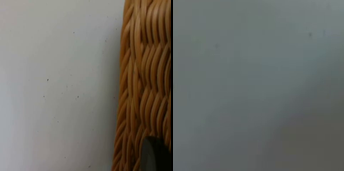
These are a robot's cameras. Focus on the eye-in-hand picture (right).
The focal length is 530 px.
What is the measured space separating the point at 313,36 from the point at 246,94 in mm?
26

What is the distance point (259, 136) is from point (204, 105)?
0.019 m

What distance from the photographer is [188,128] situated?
6.29 inches

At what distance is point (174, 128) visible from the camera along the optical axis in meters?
0.161

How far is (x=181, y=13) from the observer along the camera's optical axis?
164 millimetres

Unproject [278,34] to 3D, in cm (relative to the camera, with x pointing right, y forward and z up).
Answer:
(0.6, 15.8, 1.5)

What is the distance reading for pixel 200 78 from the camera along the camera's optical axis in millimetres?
161

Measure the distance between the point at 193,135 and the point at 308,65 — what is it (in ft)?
0.129

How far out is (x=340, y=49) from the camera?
154 mm

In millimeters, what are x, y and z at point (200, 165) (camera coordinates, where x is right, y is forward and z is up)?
(-16, 158, -23)

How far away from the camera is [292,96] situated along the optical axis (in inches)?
6.10

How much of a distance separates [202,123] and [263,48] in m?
0.028

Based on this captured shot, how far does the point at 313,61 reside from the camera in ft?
0.508

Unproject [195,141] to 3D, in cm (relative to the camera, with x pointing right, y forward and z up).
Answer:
(-1.8, 15.9, -1.6)

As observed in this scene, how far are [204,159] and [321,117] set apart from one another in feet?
0.118

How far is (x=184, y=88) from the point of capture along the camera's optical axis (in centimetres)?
16.1

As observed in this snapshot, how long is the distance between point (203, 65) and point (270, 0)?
2.8 centimetres

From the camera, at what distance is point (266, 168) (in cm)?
15.4
